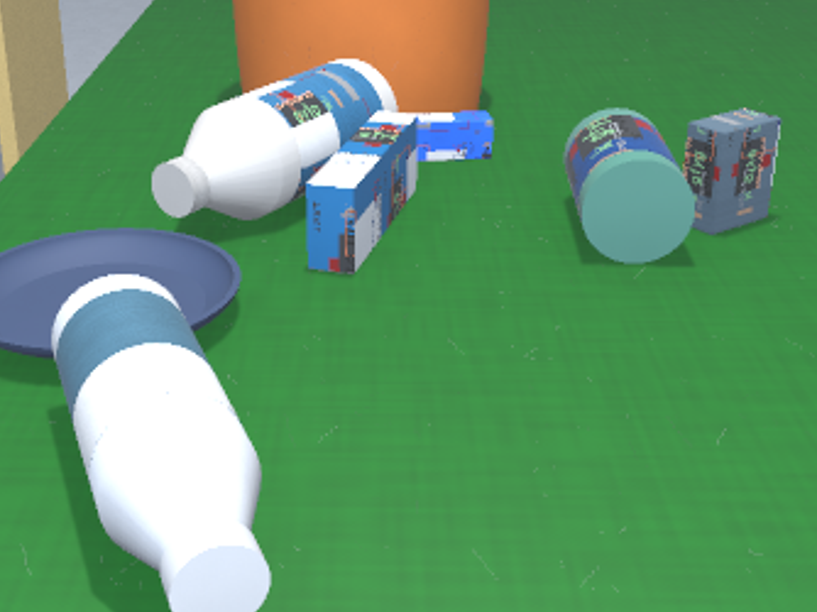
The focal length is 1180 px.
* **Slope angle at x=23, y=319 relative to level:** 0°
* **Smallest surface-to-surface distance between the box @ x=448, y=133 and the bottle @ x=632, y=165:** 6.1 centimetres
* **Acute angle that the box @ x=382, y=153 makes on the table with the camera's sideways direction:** 75°
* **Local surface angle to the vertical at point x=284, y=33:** 2°
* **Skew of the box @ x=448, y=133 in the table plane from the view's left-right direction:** 9°
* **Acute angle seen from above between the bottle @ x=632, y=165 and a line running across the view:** 89°
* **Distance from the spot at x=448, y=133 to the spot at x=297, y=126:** 13.7 centimetres
